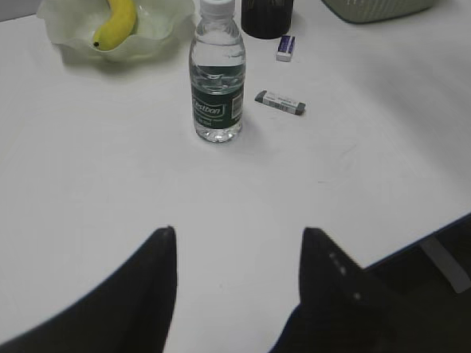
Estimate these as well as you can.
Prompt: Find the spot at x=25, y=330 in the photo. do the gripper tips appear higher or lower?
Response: The gripper tips are higher in the photo.

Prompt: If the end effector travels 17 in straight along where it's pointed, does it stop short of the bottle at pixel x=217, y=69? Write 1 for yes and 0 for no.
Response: 0

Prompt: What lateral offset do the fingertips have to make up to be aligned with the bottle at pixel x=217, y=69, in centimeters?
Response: Probably 1.6 cm left.

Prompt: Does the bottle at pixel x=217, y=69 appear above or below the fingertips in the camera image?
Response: In the camera image, the bottle at pixel x=217, y=69 is above the fingertips.

